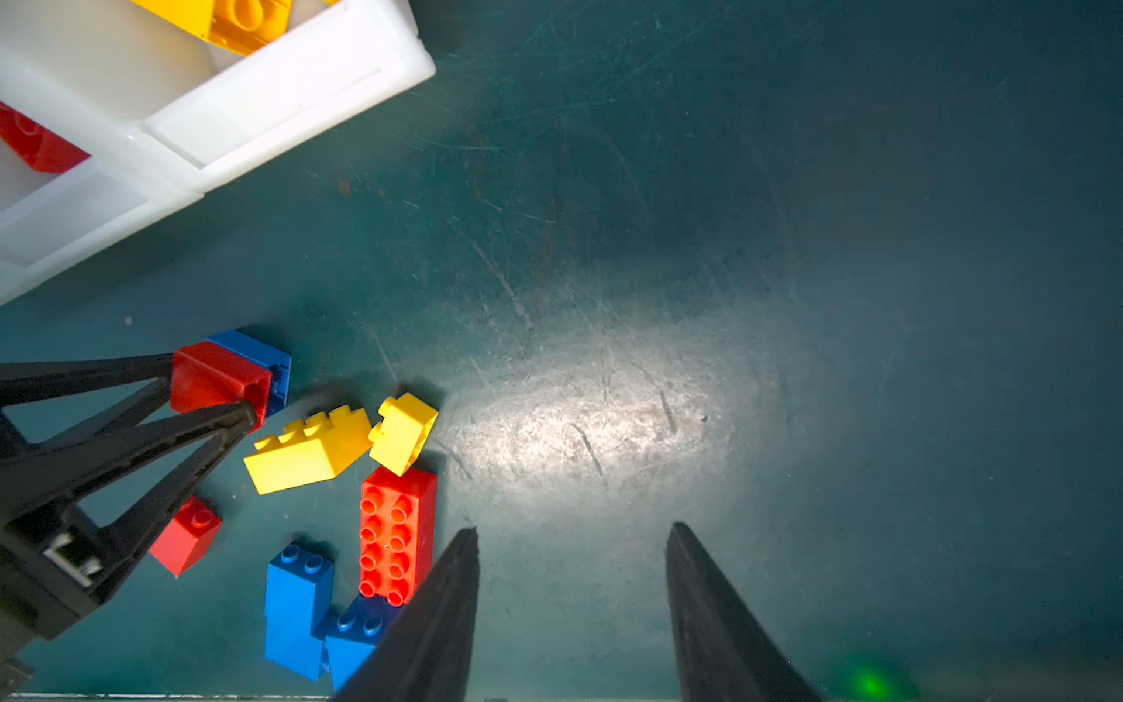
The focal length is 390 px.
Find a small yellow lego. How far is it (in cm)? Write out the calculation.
Pixel: (302, 457)
Edge pixels: (299, 420), (320, 480)
Size in the image = √((320 - 299)² + (480 - 420)²) = 64 px
Real size ≈ 2.9 cm
Distance from the camera = focal length · real size / size in the image = 390 · 2.9 / 64 = 17.7 cm
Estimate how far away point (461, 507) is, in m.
0.215
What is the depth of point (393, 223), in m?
0.187
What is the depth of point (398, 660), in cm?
6.4
